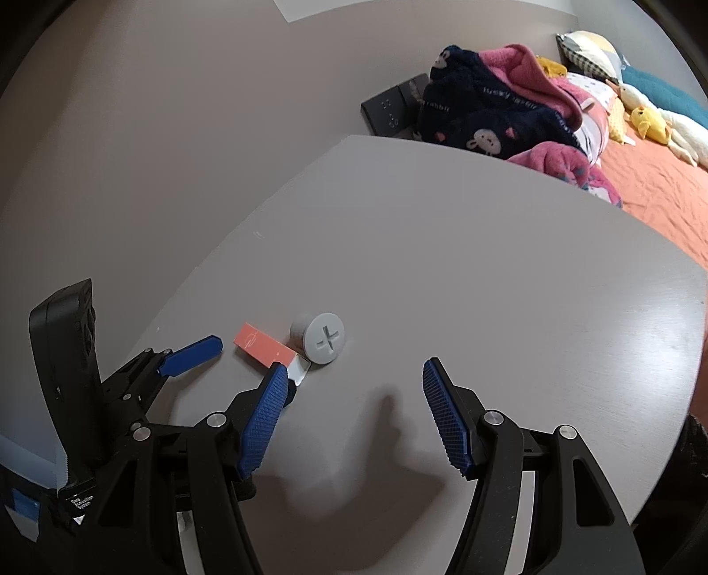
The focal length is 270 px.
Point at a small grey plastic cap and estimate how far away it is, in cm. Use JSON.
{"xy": [321, 336], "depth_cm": 16.3}
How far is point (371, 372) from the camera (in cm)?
16.1
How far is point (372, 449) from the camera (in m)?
0.134
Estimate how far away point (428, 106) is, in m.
0.350
